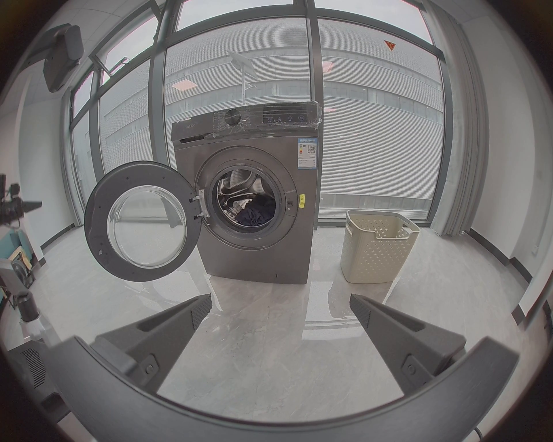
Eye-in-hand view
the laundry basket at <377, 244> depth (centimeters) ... 61.5
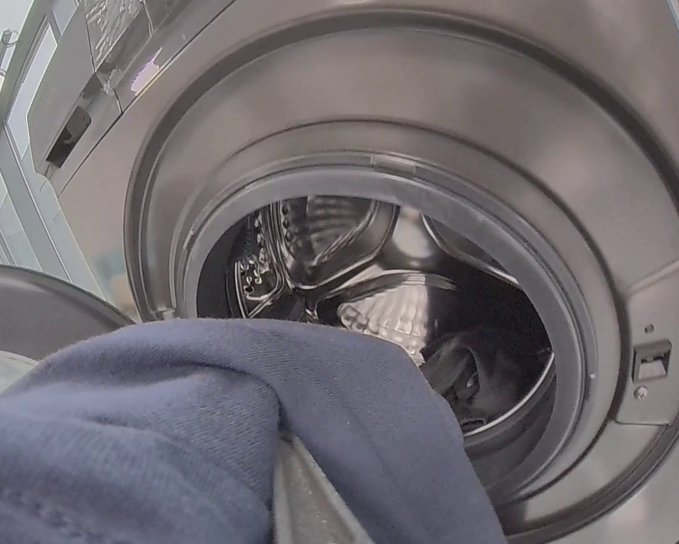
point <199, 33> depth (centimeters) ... 15.2
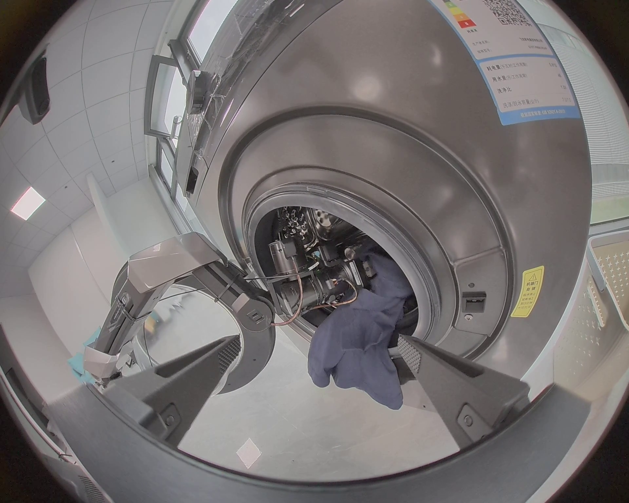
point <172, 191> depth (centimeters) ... 247.3
